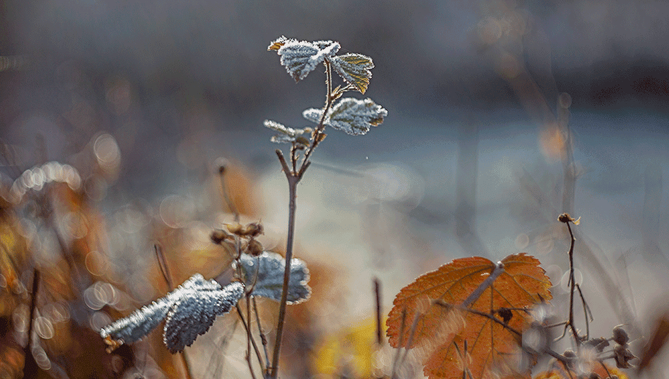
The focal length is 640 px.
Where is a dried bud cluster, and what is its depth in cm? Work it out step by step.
Location: (242, 234)
Edges: (212, 233), (261, 244)
Span in the image = √((261 - 212)² + (244 - 233)²) = 50 px
True span ≈ 2.0 cm
Distance from the camera = focal length · true span / span in the image = 640 · 2.0 / 50 = 25.6 cm
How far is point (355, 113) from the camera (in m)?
0.254
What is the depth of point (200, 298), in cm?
22.9
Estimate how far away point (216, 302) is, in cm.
22.6
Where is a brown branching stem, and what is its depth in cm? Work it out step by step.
Location: (572, 288)
Edges: (569, 221), (577, 348)
Span in the image = √((577 - 569)² + (348 - 221)²) = 127 px
True span ≈ 4.7 cm
Distance from the camera = focal length · true span / span in the image = 640 · 4.7 / 127 = 23.7 cm
